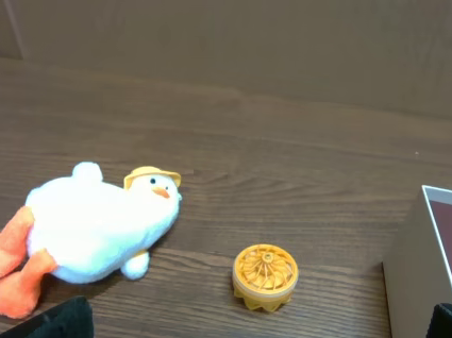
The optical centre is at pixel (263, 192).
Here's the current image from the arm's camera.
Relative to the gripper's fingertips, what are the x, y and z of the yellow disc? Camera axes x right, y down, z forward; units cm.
(0.3, 2.5, 18.0)
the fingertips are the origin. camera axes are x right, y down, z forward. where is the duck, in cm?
(-11.9, -1.2, 14.1)
